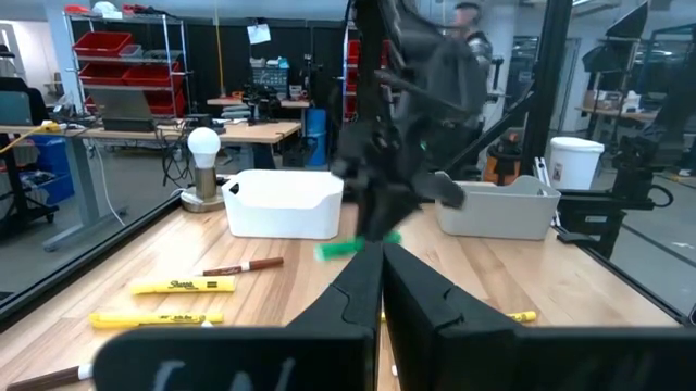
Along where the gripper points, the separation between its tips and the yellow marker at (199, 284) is 27 centimeters.
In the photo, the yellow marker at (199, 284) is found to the left of the gripper.
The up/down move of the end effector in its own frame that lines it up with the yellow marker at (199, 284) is 19 centimeters down.
